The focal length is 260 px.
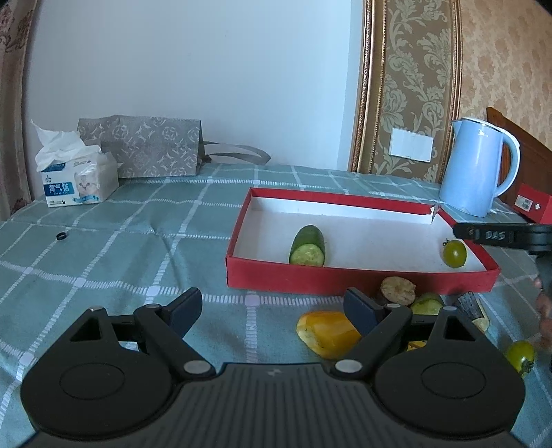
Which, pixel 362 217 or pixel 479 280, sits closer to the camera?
pixel 479 280

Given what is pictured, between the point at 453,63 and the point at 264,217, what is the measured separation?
2.875ft

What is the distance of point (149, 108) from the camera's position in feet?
2.25

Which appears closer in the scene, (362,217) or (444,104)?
(362,217)

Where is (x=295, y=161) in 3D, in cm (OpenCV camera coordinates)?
(7.0, -22.0, 80.9)

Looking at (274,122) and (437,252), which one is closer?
(437,252)

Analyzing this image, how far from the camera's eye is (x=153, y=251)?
264 mm

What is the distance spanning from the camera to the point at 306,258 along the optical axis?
23.6 cm

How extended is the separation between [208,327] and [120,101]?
2.693 ft

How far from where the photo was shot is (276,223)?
350 mm

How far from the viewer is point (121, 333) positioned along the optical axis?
0.269ft

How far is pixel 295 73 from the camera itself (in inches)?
26.91

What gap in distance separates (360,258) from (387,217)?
138mm

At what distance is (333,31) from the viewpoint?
0.62m

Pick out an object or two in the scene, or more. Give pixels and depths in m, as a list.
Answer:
- brownish slice [397,290]: 0.196 m
- checked worktop [114,248]: 0.259 m

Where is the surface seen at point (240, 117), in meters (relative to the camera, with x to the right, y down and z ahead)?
(-0.100, -0.342, 0.733)

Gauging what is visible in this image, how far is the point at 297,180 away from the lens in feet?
1.78

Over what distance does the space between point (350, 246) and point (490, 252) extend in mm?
282
